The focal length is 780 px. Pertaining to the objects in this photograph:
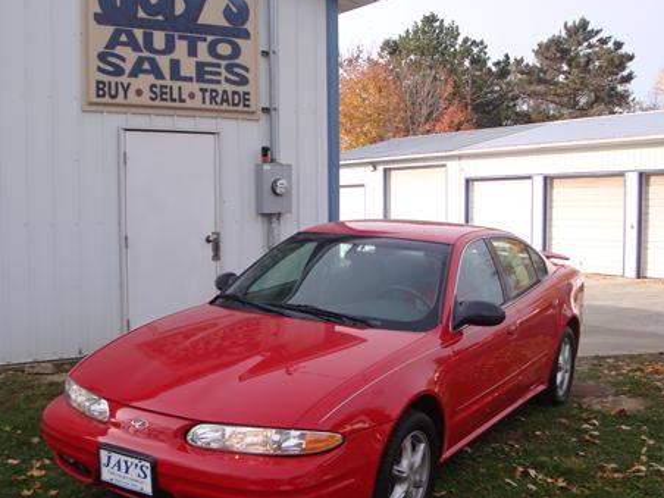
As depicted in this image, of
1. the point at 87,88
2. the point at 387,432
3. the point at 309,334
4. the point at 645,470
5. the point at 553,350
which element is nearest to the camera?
the point at 387,432

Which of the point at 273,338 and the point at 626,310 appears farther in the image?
the point at 626,310

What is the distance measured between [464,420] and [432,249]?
108cm

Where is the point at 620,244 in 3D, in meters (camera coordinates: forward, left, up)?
(18.52, -6.72, 0.10)

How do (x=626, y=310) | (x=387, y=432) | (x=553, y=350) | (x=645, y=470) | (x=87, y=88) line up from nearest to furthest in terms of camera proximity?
(x=387, y=432) → (x=645, y=470) → (x=553, y=350) → (x=87, y=88) → (x=626, y=310)

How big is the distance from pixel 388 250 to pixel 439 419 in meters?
1.23

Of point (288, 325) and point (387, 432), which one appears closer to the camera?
point (387, 432)

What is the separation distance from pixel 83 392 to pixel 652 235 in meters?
16.5

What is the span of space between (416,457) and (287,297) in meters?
1.34

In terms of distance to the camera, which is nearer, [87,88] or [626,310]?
[87,88]

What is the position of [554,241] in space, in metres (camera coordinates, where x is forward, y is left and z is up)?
(19.94, -5.60, 0.18)

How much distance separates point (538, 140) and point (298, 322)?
17381 mm

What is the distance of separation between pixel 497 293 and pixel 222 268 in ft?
12.8

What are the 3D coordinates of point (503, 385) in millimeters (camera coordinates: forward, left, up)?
(4903, -1068, -855)

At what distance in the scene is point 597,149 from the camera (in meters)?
18.6

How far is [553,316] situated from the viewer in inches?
231

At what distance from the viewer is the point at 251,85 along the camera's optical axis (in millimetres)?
8394

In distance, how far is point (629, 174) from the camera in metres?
18.0

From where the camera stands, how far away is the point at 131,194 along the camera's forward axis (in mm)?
7765

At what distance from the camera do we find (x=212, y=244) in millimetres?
8224

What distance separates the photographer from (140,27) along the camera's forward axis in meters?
7.76

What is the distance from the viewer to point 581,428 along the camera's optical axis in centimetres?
570

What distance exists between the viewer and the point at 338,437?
326 centimetres
